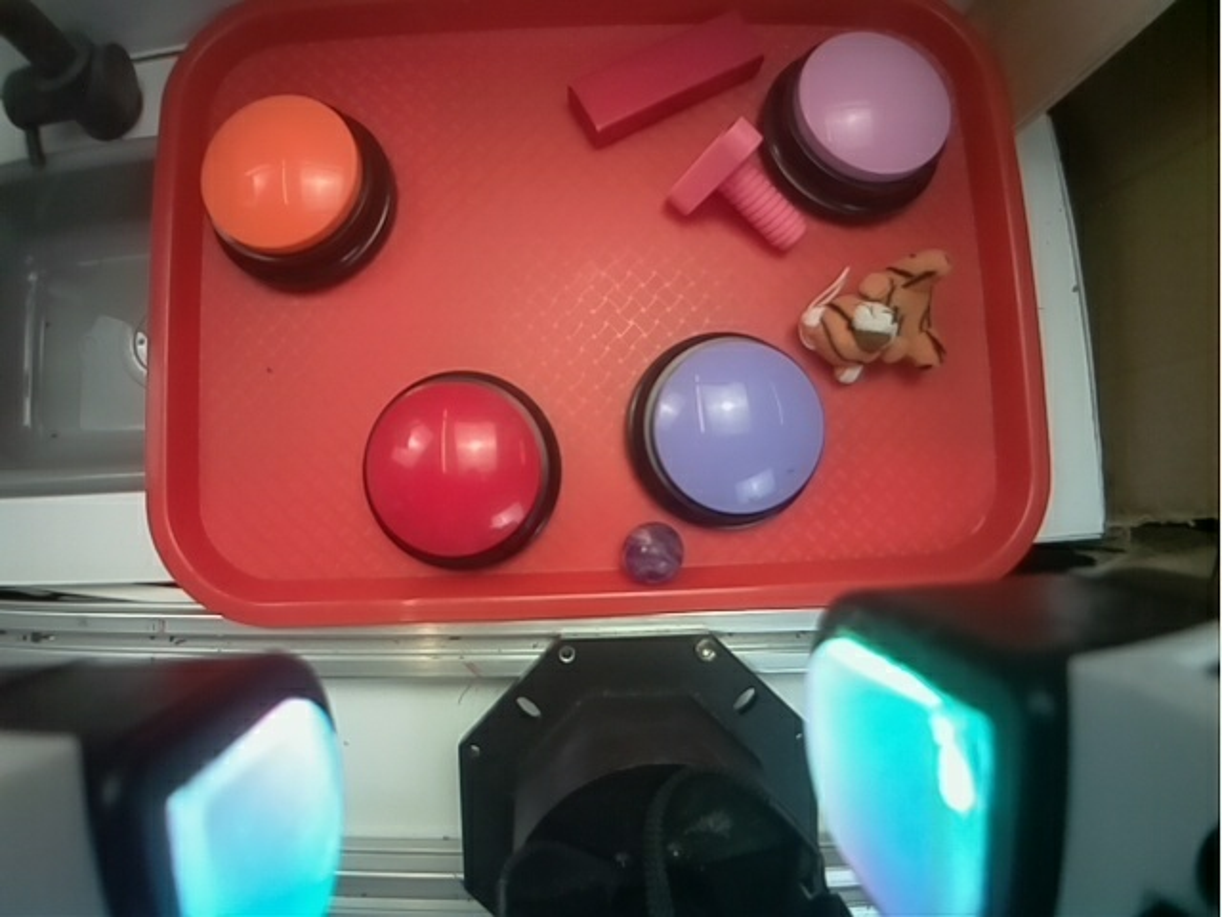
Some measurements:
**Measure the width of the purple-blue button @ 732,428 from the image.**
8.2 centimeters

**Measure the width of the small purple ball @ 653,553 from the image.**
2.6 centimeters

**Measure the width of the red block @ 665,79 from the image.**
3.3 centimeters

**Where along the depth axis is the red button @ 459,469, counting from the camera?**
25.3 centimeters

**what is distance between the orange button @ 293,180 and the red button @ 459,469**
14.6 centimeters

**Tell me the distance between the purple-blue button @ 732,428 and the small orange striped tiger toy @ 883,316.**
8.0 centimeters

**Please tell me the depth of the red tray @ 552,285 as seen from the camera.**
29.7 centimeters

